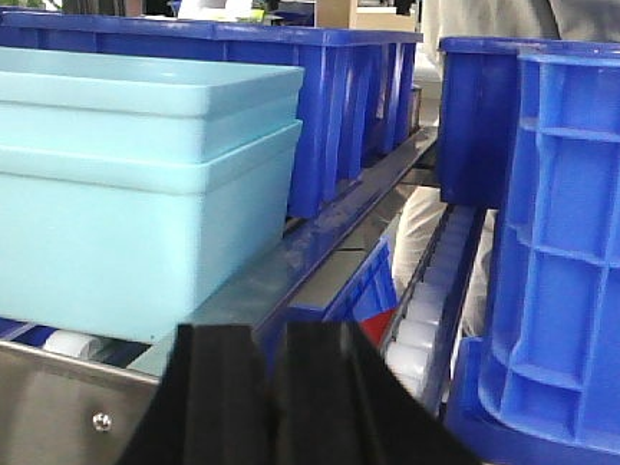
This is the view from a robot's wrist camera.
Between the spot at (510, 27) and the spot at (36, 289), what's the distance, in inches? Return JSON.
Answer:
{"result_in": 38.6}
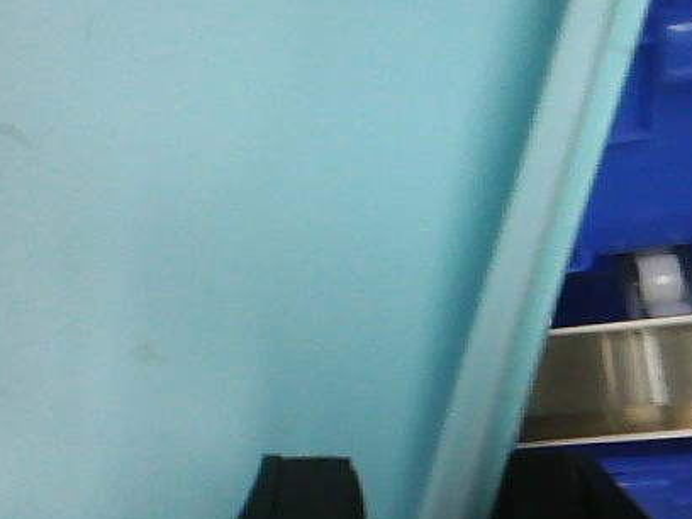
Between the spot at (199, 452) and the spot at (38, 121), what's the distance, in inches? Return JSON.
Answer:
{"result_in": 2.8}
